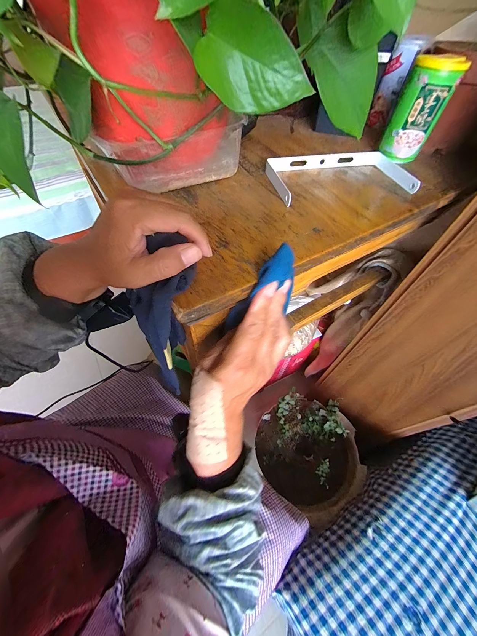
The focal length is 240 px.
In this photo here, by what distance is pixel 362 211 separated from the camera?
0.296 metres

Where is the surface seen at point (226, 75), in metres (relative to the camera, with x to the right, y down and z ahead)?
(-0.007, -0.142, 0.139)

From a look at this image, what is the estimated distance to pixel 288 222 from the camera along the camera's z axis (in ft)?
0.914

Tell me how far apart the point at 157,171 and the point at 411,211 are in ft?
1.043

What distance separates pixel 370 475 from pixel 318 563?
26.5 centimetres

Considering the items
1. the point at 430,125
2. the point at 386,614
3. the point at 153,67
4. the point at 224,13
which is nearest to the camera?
the point at 224,13

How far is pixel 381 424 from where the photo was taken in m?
0.656

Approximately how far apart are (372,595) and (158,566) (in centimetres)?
42.0

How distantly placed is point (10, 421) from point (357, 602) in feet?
1.954

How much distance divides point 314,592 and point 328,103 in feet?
2.279

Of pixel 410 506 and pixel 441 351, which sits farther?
pixel 410 506

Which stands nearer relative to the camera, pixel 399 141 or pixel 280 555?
pixel 399 141

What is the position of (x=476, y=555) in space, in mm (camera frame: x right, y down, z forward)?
(439, 438, 436)

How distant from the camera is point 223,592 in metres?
0.223

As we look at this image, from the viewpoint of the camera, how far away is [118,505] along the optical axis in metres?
0.220

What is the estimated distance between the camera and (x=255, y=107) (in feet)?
0.492

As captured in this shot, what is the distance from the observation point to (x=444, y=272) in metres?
0.372

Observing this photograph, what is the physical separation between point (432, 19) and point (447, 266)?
446 millimetres

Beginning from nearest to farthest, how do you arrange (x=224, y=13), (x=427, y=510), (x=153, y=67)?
(x=224, y=13)
(x=153, y=67)
(x=427, y=510)

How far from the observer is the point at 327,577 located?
1.377 feet

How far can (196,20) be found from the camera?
0.420 ft

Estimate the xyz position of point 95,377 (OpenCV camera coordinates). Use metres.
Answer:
(-0.389, 0.163, 0.641)

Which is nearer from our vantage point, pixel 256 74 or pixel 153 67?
pixel 256 74
